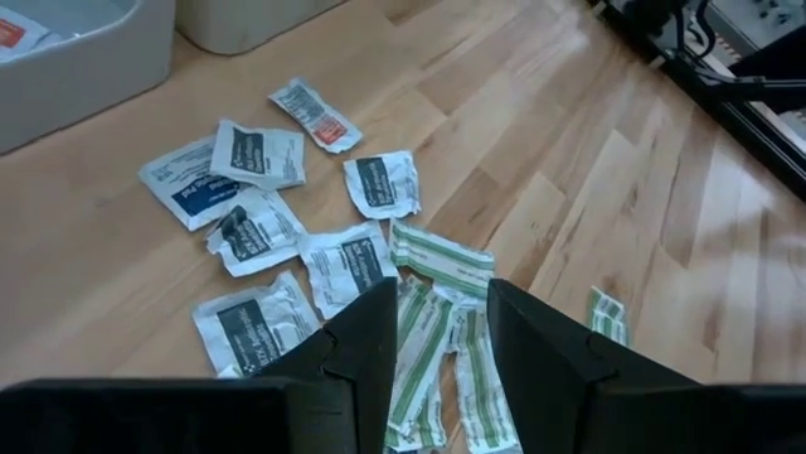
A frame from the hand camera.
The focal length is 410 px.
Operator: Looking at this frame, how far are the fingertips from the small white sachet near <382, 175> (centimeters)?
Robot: about 18.6 cm
